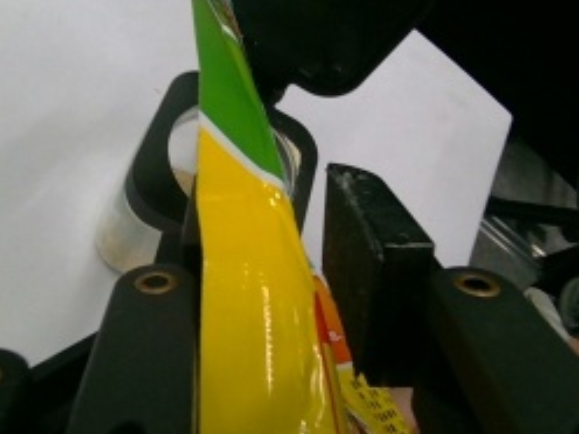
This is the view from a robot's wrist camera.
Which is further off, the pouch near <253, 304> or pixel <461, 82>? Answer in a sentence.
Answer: Pixel <461, 82> is the more distant one.
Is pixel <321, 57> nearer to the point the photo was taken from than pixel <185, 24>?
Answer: yes
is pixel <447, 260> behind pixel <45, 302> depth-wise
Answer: yes
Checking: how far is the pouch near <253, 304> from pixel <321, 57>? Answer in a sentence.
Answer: It's about 164 millimeters.
